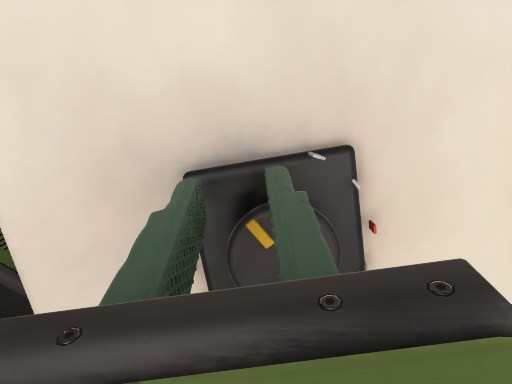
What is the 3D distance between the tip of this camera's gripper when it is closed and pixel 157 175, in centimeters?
6.1

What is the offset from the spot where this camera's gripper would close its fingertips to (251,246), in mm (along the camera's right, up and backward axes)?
(8, -29, -8)

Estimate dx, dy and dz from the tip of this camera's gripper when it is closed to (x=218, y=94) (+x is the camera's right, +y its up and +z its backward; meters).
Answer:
(-0.011, 0.057, -0.020)

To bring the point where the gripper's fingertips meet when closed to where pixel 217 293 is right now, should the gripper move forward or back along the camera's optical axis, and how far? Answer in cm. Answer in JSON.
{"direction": "back", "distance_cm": 11.1}

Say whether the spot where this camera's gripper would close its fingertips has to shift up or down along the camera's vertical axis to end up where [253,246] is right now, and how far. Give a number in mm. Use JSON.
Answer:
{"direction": "down", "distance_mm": 29}

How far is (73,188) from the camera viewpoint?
8.65 inches

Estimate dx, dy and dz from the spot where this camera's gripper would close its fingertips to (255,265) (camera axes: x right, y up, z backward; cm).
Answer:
(1.0, -3.9, -1.1)

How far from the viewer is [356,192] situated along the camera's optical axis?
0.214 meters

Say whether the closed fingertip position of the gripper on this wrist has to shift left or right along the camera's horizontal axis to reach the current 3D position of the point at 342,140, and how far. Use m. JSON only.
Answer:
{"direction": "right", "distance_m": 0.063}

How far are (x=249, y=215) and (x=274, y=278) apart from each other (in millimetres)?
39

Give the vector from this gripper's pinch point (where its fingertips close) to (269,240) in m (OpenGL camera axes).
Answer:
(0.018, -0.025, -0.005)

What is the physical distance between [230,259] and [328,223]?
57mm

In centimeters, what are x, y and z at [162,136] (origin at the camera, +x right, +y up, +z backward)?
(-5.6, 3.3, -21.2)

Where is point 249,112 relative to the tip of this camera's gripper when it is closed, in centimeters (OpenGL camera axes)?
(0.7, 4.8, -2.3)

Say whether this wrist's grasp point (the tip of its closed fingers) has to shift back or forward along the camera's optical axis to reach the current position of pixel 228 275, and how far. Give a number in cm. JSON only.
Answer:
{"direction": "forward", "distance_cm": 4.1}

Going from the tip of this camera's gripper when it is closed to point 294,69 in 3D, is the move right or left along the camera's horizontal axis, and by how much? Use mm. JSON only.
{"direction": "right", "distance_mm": 33}

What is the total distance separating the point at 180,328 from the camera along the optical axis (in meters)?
0.066

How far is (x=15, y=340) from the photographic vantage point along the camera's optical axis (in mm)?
70

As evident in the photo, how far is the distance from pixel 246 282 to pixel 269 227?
35 mm

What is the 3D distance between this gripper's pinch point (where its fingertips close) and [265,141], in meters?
0.045
